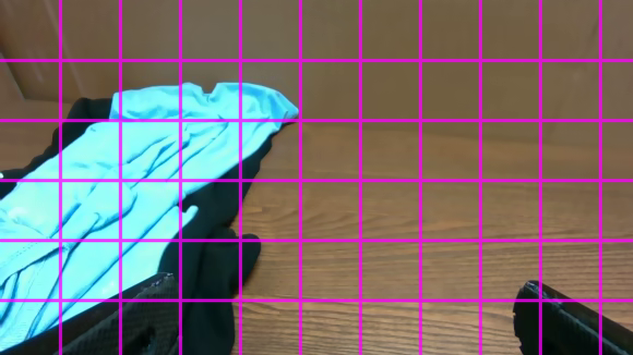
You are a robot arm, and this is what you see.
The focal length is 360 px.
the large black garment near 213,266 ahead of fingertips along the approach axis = 14 centimetres
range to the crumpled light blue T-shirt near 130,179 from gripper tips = 34 centimetres
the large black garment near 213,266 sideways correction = left by 11 centimetres
